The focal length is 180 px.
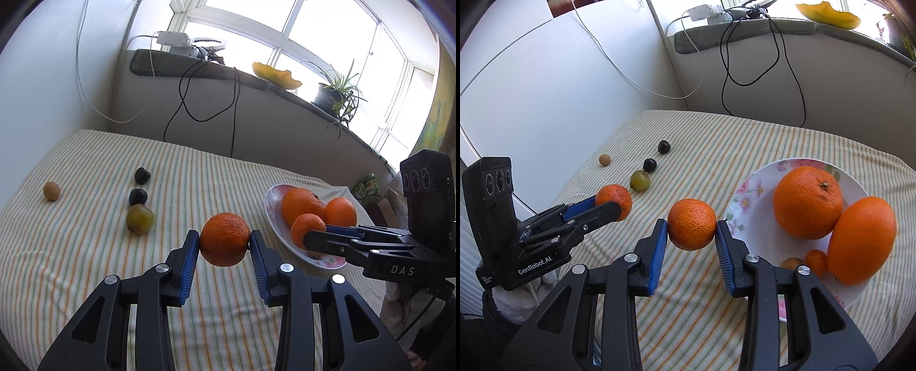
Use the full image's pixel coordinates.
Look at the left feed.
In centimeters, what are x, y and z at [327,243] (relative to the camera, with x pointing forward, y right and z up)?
(12.1, 8.4, -4.4)

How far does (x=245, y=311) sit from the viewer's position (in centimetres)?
14.3

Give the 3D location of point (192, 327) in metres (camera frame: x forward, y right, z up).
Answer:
(0.118, -0.028, -0.122)

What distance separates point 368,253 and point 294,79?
0.54 m

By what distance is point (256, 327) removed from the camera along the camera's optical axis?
0.433 feet

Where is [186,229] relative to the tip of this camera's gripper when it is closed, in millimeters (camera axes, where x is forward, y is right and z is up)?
(76, -46, -13)

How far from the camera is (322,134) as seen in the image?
1.880 feet

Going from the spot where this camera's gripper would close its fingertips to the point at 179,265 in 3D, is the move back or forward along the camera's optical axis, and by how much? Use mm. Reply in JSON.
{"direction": "back", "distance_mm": 48}

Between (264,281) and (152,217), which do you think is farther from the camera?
(152,217)

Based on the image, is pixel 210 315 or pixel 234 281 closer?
pixel 210 315

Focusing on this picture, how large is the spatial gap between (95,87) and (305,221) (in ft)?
1.68

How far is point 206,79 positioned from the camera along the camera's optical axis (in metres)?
0.42

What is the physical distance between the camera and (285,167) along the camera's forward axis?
0.66m

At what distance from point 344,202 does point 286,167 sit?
1.437ft

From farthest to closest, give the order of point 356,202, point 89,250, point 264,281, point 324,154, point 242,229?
1. point 324,154
2. point 356,202
3. point 89,250
4. point 242,229
5. point 264,281

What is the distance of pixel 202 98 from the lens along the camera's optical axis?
45.5cm

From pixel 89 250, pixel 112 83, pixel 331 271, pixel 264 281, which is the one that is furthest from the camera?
pixel 112 83

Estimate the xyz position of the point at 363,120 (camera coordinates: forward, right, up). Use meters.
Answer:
(1.299, 1.463, 0.723)

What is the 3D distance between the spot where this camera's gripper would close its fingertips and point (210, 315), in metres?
0.08

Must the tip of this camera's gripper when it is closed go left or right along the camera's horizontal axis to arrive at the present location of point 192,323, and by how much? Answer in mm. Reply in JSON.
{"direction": "left", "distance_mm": 28}

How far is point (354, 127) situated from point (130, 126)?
1.90 metres

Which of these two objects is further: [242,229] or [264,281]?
[242,229]

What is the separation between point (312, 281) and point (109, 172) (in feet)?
0.92

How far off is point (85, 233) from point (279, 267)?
194 millimetres

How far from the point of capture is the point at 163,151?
315 millimetres

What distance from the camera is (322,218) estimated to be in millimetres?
237

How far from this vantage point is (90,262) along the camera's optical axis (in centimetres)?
12.6
